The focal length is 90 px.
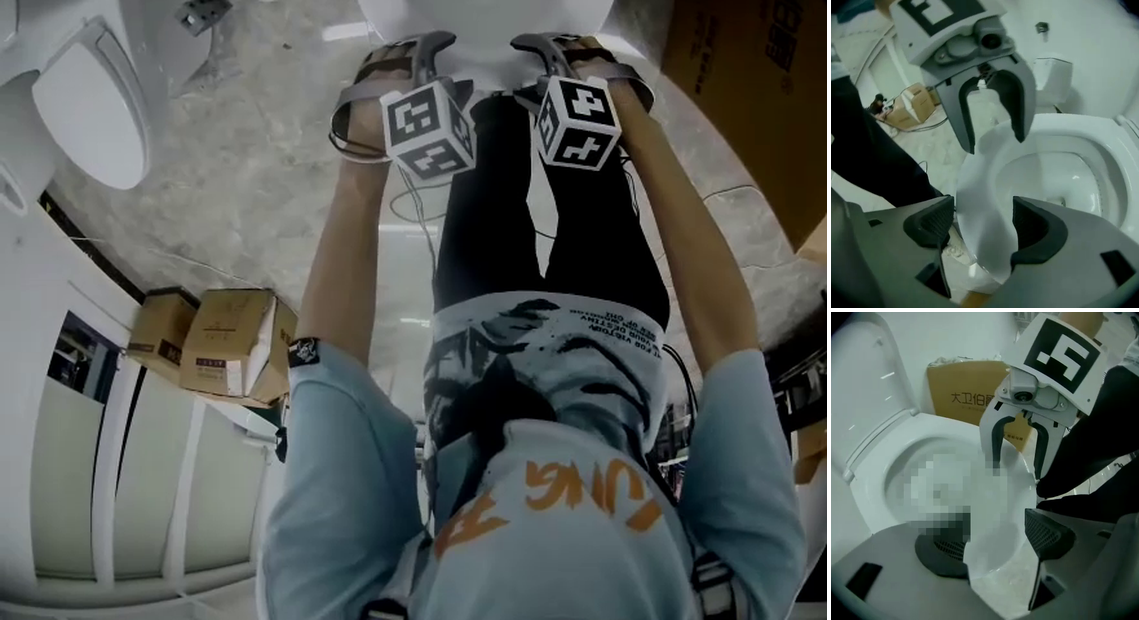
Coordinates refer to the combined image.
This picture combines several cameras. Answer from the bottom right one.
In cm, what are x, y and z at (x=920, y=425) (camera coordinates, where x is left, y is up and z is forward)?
(21.4, 13.0, 26.1)

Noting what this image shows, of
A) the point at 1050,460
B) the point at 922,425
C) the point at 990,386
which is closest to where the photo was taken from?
the point at 1050,460

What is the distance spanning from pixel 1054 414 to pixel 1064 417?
0.60 inches

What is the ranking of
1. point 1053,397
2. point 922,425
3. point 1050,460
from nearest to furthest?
point 1053,397 → point 1050,460 → point 922,425

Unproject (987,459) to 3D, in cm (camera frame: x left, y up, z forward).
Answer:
(-0.4, 1.1, 15.3)

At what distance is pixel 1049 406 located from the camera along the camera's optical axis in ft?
0.298

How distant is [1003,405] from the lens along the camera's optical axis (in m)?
0.116

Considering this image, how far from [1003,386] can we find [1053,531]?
0.157m

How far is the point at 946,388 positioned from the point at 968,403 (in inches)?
7.83

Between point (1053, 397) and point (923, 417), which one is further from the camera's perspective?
point (923, 417)

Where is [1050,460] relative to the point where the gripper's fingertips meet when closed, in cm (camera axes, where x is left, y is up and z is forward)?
(-7.8, 6.1, 0.9)

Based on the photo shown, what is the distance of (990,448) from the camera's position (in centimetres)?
14.4

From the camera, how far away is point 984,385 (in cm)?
42.0

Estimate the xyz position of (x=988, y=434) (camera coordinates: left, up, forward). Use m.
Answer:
(-0.005, 0.048, 0.137)

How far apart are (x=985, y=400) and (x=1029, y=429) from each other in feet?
1.133

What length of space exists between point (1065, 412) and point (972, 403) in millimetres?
590

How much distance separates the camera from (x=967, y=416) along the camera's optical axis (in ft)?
2.038

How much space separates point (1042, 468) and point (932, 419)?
34.8cm

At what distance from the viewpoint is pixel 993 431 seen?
0.437ft

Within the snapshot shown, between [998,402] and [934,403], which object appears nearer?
[998,402]

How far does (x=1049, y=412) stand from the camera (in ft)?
0.325

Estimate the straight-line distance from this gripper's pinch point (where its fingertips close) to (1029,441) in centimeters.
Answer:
97.4

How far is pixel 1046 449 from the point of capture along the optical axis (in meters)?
0.117

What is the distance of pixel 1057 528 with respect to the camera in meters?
0.032

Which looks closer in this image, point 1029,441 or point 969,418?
point 969,418

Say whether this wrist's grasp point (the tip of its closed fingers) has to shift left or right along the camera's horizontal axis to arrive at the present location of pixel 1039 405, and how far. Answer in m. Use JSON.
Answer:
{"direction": "right", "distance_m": 0.048}

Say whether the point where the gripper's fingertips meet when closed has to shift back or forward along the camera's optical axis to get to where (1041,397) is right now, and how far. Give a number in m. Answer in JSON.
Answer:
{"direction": "back", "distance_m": 0.020}
